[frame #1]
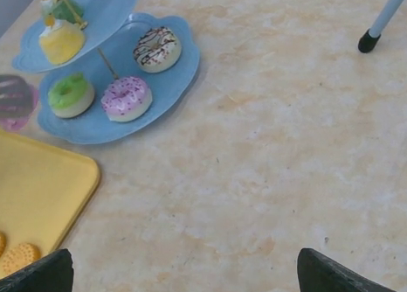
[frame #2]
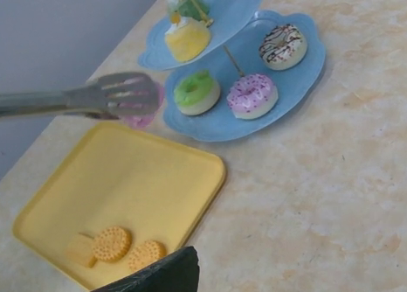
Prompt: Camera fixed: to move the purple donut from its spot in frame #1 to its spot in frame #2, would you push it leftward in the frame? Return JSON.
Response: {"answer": "no"}

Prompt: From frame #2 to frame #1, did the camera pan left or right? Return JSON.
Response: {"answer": "right"}

